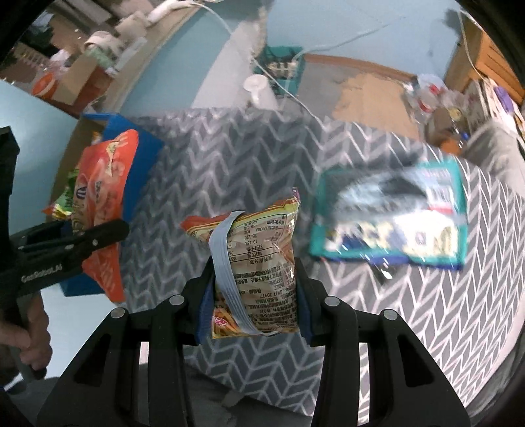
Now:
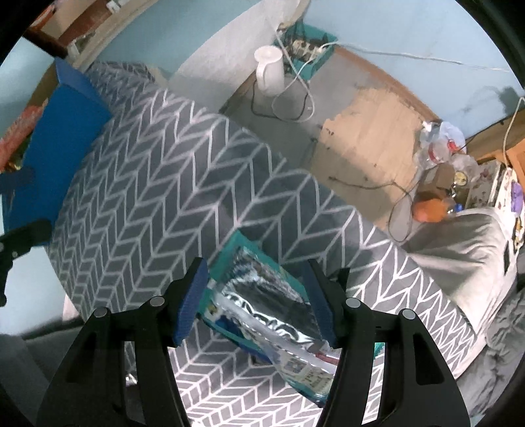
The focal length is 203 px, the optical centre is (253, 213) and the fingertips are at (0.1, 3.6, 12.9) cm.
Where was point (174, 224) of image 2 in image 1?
[267, 192]
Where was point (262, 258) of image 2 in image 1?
[353, 171]
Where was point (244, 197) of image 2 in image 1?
[314, 150]
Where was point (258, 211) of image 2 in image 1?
[328, 155]
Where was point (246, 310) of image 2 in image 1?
[363, 210]
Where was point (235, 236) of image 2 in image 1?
[323, 175]
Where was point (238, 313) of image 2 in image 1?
[357, 218]
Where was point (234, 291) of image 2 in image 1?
[346, 201]
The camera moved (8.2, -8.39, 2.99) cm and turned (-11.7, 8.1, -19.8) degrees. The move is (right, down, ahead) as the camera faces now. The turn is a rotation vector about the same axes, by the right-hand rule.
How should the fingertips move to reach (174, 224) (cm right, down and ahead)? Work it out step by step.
In image 1: (267, 192)
Lens distortion: small
Corrected for the turn = (267, 192) rotated by (11.7, -8.1, 19.8) degrees = (253, 151)
Disparity in x = 253 - 174 = 79 px
Pixels from centre = 253 - 253 = 0 px
Depth = (focal length · move right - pixels from centre · move ahead) / disparity = (203 · 8.2 - 0 · 2.99) / 79 = (1664.6 - 0) / 79 = 1664.6 / 79 = 21.1 cm
Right of the camera ≈ -8.6 cm
Down from the camera ≈ 1.2 cm
From the fingertips = (right, down, depth) - fingertips = (-8.6, 1.2, 21.1) - (0.1, 3.6, 12.9) = (-8.7, -2.4, 8.2) cm
Is that point where the fingertips would close? no
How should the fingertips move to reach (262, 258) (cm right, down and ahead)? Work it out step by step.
In image 1: (353, 171)
Lens distortion: noticeable, but triangulation still works here
Corrected for the turn = (353, 171) rotated by (11.7, -8.1, 19.8) degrees = (338, 162)
Disparity in y = 162 - 258 = -96 px
Pixels from centre = 162 - 213 = -51 px
Depth = (focal length · move down - pixels from centre · move ahead) / disparity = (203 · (-8.39) - (-51) · 2.99) / (-96) = (-1703.17 - (-152.49)) / (-96) = -1550.68 / (-96) = 16.2 cm
Right of the camera = (x - centre x) · depth / focal length = (262 - 253) · 16.2 / 203 = 0.7 cm
Down from the camera = (y - centre y) · depth / focal length = (258 - 213) · 16.2 / 203 = 3.6 cm
From the fingertips = (right, down, depth) - fingertips = (0.7, 3.6, 16.2) - (0.1, 3.6, 12.9) = (0.6, 0.0, 3.3) cm
Is that point where the fingertips would close? no
